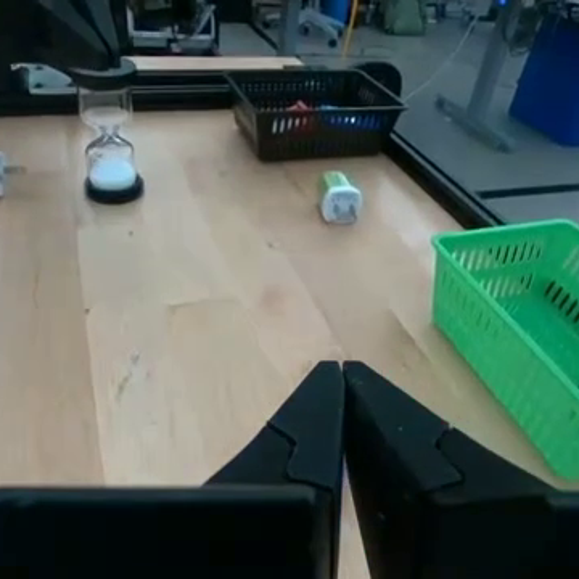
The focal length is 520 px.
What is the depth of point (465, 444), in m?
0.069
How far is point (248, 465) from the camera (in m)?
0.063
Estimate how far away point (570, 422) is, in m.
0.232
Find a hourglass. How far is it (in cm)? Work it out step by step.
Location: (105, 105)
Edge pixels: (106, 84), (115, 202)
Apparent size = √((115 - 106)² + (202 - 84)²) = 118 px
Actual size ≈ 8.8 cm
Depth = focal length × actual size / apparent size = 520 × 8.8 / 118 = 38.8 cm
